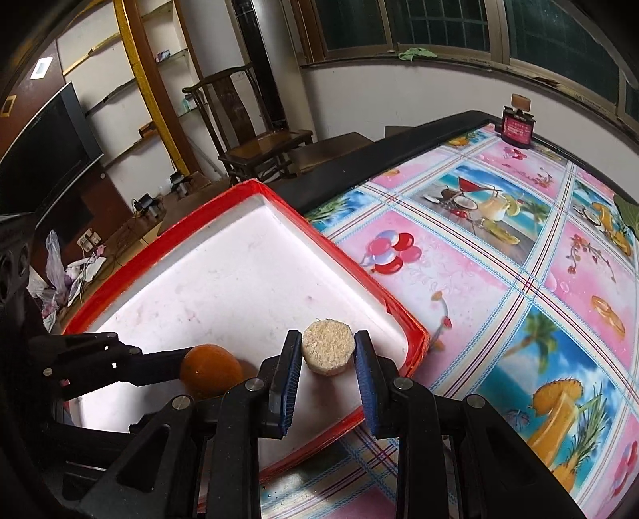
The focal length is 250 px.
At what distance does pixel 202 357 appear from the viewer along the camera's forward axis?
11.3 cm

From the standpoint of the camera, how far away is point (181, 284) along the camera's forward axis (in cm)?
18.8

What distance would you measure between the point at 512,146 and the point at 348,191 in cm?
30.7

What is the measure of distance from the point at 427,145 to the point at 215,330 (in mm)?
336

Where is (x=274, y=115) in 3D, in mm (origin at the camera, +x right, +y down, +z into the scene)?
(-348, -1073, 1381)

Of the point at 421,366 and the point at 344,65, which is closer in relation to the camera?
the point at 421,366

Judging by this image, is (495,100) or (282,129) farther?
(282,129)

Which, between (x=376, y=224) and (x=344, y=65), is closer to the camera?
(x=376, y=224)

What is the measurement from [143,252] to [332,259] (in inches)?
6.94

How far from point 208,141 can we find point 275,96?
0.620 meters

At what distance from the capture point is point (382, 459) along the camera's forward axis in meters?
0.097

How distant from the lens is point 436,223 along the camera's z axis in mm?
192

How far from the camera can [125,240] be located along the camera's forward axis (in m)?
1.252

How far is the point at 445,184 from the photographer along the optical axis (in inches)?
8.90

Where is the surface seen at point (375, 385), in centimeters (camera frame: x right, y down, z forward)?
(1.7, 3.8, 7.8)

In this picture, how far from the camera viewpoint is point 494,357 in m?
0.116

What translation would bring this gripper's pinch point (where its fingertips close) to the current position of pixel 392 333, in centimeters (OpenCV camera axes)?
(3.7, -0.3, 0.5)

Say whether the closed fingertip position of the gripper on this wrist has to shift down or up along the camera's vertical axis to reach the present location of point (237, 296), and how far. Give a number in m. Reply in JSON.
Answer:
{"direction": "up", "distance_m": 0.021}

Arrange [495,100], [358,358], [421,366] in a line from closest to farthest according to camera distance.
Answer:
[358,358]
[421,366]
[495,100]

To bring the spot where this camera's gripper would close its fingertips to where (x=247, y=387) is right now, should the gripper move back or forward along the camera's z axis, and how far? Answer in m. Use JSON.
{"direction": "back", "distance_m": 0.054}

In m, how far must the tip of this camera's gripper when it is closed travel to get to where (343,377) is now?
0.021

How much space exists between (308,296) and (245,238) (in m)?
0.088

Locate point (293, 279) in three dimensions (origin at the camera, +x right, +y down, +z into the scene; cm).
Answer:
(-2.2, 0.3, 17.1)

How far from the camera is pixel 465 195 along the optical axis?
210mm

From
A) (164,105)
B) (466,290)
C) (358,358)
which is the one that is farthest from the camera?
(164,105)

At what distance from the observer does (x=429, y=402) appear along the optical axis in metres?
0.065

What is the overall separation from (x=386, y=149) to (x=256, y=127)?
1545mm
